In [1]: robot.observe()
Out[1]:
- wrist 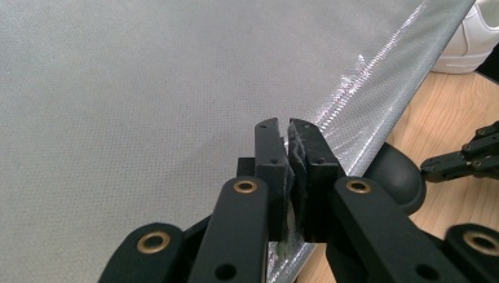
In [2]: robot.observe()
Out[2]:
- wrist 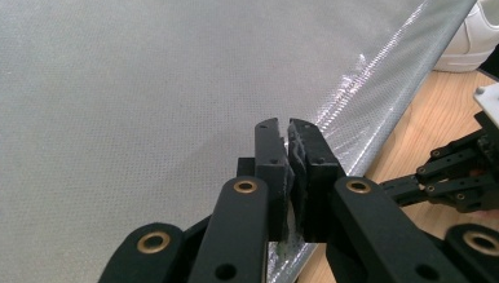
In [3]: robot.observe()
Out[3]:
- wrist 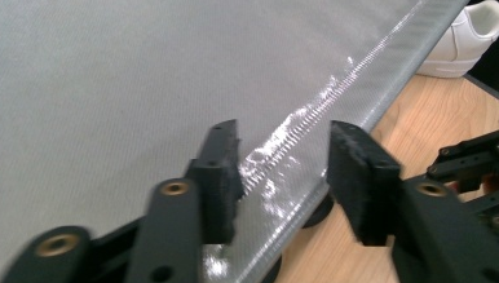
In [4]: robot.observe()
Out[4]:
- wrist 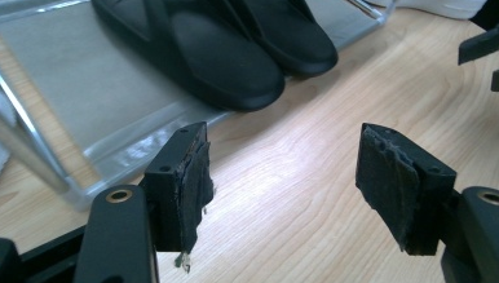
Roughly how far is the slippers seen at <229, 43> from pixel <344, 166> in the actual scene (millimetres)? roughly 171 millimetres
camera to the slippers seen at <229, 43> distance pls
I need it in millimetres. roughly 290 millimetres
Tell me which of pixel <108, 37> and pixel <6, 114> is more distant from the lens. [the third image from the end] pixel <108, 37>
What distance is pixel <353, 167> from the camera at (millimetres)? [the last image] roughly 277 millimetres
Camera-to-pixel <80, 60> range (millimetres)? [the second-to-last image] roughly 161 millimetres
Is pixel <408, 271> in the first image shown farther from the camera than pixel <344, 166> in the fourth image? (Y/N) N
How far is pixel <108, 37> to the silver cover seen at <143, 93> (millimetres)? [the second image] roughly 44 millimetres
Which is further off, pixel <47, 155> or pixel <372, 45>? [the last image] pixel <372, 45>
